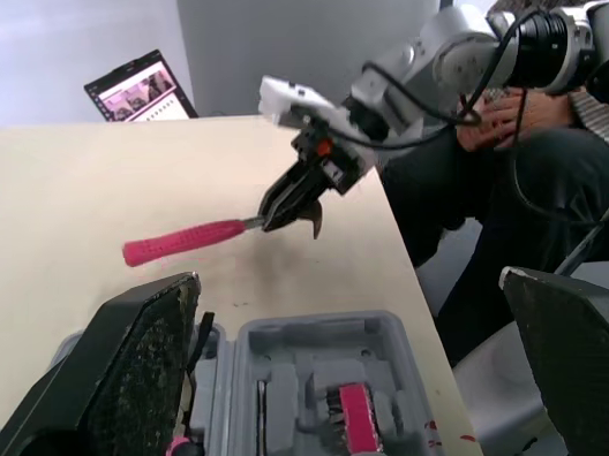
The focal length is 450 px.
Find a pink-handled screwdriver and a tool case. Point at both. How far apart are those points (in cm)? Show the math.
Pink-handled screwdriver: pixel (141, 251), depth ≈ 36.8 cm
Tool case: pixel (84, 420), depth ≈ 5.6 cm
Gap in the image plane ≈ 11.2 cm
Depth gap = 36.8 - 5.6 = 31.2 cm
Straight-line distance = √(gap in the image plane² + depth gap²) = √(11.2² + 31.2²) = 33.1 cm
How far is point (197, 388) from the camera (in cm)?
28.5
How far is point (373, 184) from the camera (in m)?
0.516
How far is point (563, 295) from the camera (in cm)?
8.0
